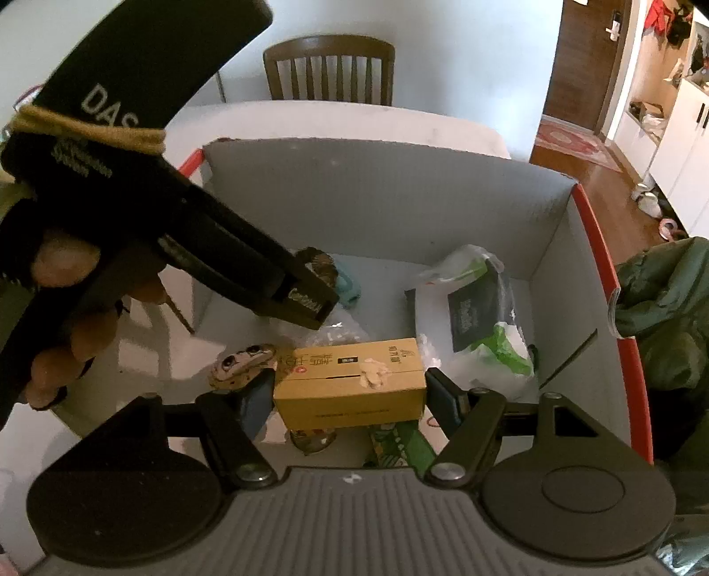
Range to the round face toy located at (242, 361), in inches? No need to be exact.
8
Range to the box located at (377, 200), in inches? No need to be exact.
9
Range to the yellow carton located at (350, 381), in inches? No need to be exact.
5
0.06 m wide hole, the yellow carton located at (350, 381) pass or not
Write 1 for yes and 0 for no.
1
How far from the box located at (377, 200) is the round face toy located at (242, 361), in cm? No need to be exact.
14
